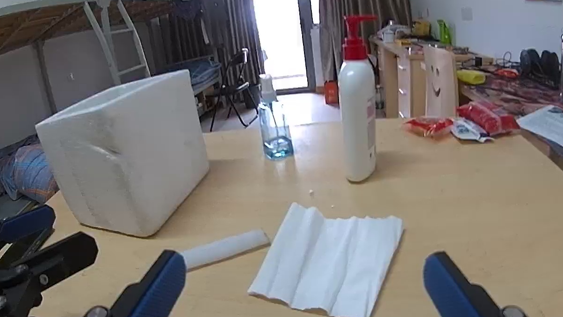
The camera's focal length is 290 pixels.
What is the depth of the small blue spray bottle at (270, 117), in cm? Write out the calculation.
Physical size: about 13.1 cm
Endpoints: (260, 74), (281, 159)
Apparent size = sqrt((281 - 260)^2 + (159 - 74)^2) = 88 px
Distance = focal length * physical size / apparent size = 290 * 13.1 / 88 = 43.2 cm
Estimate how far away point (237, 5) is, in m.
3.162
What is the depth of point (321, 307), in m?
0.196
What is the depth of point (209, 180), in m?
0.403
